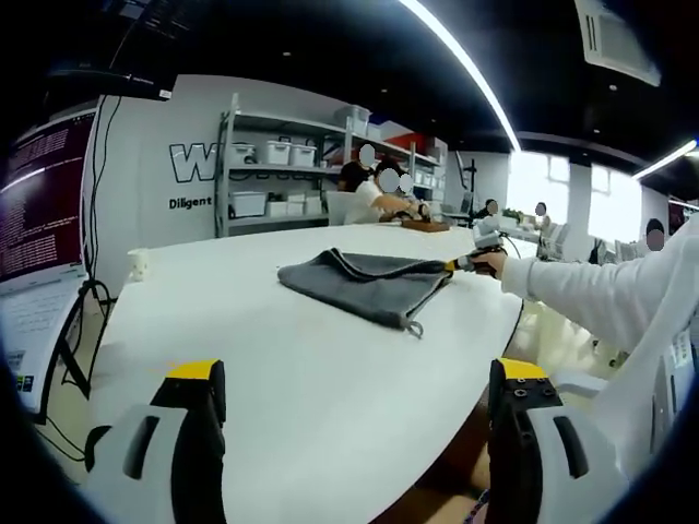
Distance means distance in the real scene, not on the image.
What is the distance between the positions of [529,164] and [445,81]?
3.490 metres

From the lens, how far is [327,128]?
2.480 metres

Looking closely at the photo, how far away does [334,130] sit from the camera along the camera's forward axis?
2591mm

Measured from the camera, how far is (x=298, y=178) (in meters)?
3.060

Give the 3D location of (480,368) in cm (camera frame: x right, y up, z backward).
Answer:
(17.9, -15.2, -26.8)

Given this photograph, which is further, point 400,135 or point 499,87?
point 400,135

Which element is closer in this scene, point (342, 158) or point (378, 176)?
point (378, 176)

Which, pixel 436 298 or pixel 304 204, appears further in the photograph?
pixel 304 204

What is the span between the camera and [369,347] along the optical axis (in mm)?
327

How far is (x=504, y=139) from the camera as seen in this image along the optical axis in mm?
4214

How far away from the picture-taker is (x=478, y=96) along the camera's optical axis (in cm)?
271.6

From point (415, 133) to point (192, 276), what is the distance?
5.578 metres

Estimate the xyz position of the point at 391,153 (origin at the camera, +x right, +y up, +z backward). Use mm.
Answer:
(662, 1913, -3738)

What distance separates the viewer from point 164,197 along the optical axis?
6.038 ft

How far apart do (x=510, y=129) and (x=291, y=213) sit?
13.736ft

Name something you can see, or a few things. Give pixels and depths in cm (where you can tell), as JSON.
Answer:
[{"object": "white table", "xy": [251, 328], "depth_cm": 34.9}, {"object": "monitor", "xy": [38, 207]}, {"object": "grey folded towel", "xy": [366, 286], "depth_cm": 52.0}]

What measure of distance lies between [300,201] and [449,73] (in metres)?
2.826

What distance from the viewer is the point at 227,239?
104.6 cm
